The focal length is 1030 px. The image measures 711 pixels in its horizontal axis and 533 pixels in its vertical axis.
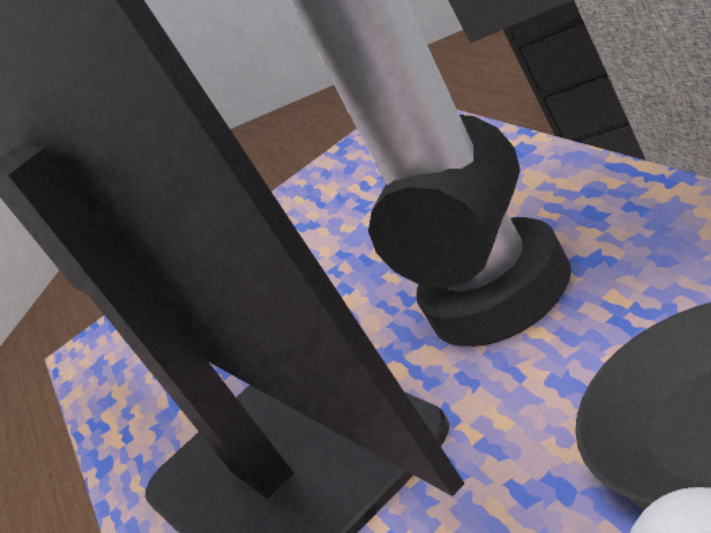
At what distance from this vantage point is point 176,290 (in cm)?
57.3

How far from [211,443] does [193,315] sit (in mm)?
148

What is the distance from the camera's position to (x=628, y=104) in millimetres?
1309

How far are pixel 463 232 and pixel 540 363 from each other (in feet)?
0.321

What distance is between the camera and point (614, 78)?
1297mm

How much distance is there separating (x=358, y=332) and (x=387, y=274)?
18.38 inches

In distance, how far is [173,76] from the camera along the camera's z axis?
1.126 ft

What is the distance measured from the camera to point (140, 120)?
0.400 meters

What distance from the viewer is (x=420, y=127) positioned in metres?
0.645

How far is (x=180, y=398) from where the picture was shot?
66.0 centimetres

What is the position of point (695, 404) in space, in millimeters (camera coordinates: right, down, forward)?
(184, 75, 557)

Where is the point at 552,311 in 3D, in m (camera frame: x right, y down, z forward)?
(0.134, 0.030, 0.701)

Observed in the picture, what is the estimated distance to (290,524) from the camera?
64.3 cm

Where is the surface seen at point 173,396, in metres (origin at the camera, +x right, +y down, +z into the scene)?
(-0.121, 0.086, 0.676)

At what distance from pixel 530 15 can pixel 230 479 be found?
1390mm

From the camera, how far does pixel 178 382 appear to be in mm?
632
